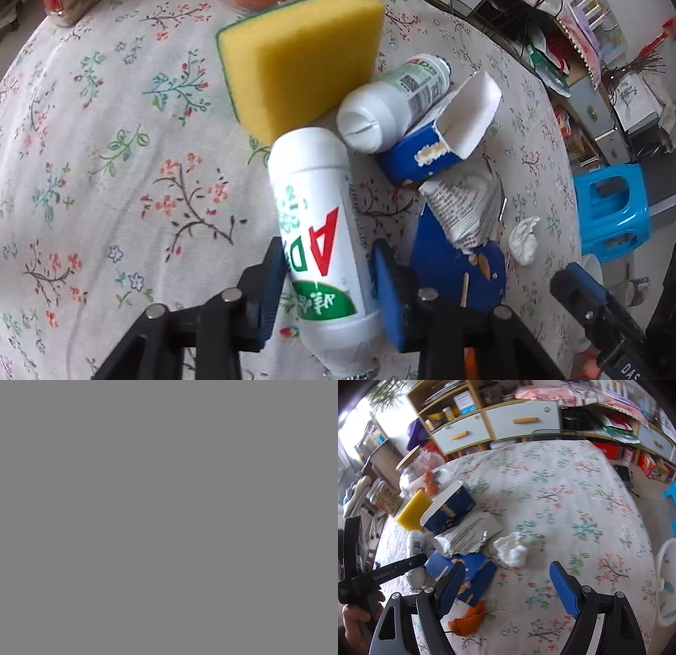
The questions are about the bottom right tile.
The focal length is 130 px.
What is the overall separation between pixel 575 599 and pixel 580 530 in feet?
0.40

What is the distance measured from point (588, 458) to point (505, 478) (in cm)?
19.6

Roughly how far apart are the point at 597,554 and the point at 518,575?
4.26 inches

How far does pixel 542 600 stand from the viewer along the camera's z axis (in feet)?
0.44

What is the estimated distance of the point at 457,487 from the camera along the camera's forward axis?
18.4 centimetres

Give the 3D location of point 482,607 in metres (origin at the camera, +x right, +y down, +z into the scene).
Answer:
(-0.031, 0.097, 0.139)

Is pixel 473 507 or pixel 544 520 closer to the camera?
pixel 544 520

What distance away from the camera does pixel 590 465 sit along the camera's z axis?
208 mm

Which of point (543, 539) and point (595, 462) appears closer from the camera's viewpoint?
point (543, 539)

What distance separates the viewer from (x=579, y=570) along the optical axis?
13.8cm

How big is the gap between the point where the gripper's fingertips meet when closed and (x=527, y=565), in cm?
4.1

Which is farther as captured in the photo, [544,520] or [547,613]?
[544,520]

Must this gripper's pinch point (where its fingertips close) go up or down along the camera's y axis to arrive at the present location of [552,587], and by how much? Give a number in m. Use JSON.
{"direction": "down", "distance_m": 0.034}

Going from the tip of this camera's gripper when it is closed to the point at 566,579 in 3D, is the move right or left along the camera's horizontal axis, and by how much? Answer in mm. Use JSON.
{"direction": "right", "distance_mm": 41}

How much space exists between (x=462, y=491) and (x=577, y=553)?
0.19 meters

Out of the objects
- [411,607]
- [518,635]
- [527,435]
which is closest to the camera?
[411,607]

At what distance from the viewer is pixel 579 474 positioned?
0.20m

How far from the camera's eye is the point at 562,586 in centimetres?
8.5

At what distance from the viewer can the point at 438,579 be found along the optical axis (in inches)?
5.98

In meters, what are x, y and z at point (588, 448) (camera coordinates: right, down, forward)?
(0.202, -0.202, 0.234)

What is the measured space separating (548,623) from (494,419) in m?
0.79

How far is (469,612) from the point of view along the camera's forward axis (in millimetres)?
136

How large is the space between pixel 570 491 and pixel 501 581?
17.5 centimetres

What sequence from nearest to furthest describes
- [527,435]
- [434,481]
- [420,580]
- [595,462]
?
1. [420,580]
2. [595,462]
3. [434,481]
4. [527,435]

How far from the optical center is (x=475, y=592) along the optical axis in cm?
14.4

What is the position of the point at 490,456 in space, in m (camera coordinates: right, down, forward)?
(-0.044, -0.187, 0.297)

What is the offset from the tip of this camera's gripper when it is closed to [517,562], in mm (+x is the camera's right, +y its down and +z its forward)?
(11, 4, 23)
